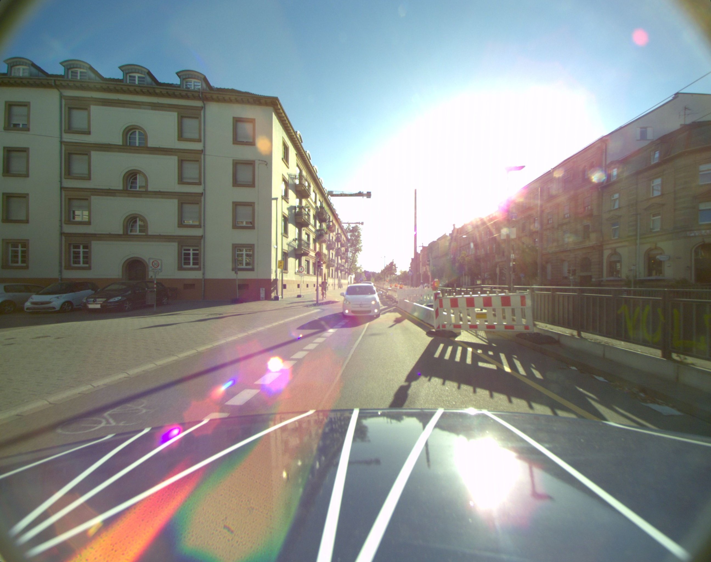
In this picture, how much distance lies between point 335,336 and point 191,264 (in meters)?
20.5

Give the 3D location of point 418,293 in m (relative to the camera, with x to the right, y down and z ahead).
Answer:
(3.67, 0.57, 14.99)

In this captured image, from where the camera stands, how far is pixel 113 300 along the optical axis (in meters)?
12.2

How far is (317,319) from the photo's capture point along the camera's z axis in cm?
1156

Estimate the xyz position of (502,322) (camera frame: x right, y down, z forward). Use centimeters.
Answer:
(437, 115, 752)

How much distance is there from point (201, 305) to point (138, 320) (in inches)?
211

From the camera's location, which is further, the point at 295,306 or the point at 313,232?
the point at 313,232

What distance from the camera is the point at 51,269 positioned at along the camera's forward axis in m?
17.4

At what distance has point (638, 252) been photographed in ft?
85.7

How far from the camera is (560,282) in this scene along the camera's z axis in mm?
37297

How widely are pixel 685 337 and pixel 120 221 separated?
85.6ft

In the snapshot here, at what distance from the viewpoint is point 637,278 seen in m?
26.1

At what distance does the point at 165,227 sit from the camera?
18078 millimetres

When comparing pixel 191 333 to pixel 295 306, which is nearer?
pixel 191 333

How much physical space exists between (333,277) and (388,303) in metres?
29.9

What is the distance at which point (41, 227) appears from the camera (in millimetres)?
17289

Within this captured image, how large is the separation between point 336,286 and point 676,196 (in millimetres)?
45905

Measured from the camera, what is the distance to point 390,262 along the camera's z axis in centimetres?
5897

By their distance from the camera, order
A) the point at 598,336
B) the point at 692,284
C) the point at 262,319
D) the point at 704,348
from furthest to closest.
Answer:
1. the point at 692,284
2. the point at 262,319
3. the point at 598,336
4. the point at 704,348

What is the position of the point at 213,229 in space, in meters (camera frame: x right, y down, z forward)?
(-10.58, -4.03, 18.44)

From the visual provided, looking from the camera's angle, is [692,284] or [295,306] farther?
[692,284]

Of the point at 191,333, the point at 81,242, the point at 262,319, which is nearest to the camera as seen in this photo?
the point at 191,333

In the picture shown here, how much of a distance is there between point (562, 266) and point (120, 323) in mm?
48572
